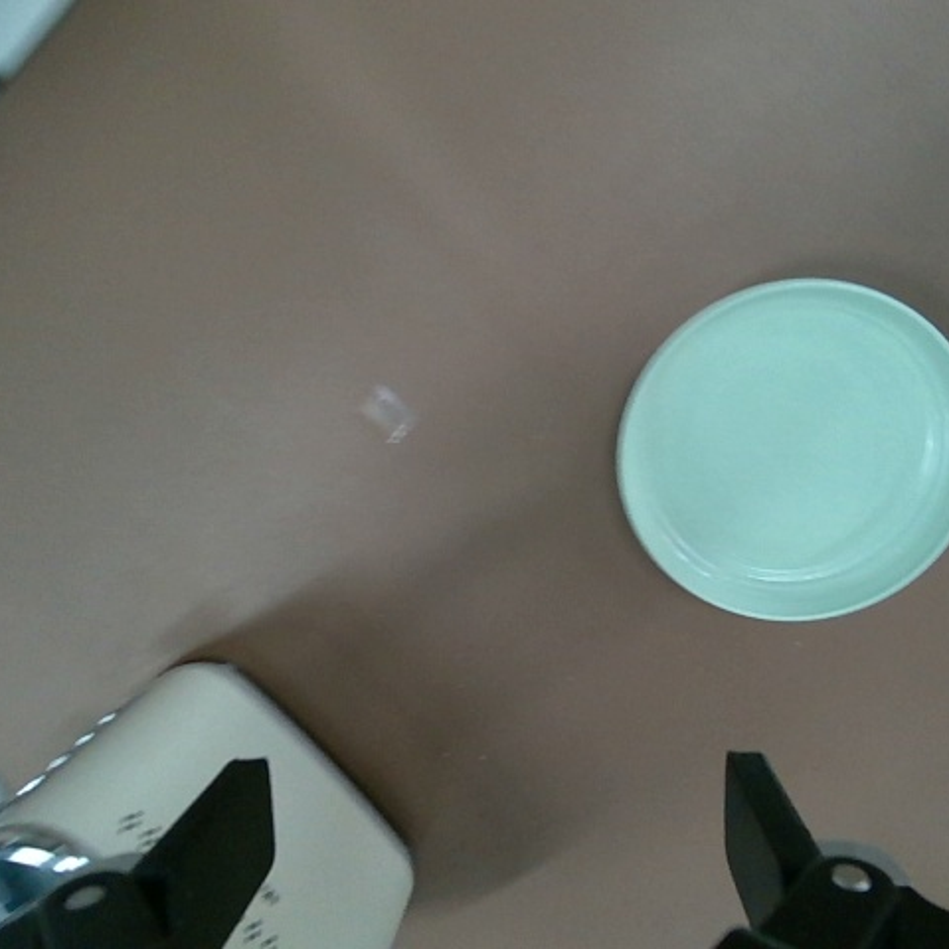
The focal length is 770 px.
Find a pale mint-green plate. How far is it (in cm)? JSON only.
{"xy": [803, 449], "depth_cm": 44.8}
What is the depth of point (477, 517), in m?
0.493
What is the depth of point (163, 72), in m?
0.433
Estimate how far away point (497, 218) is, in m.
0.434
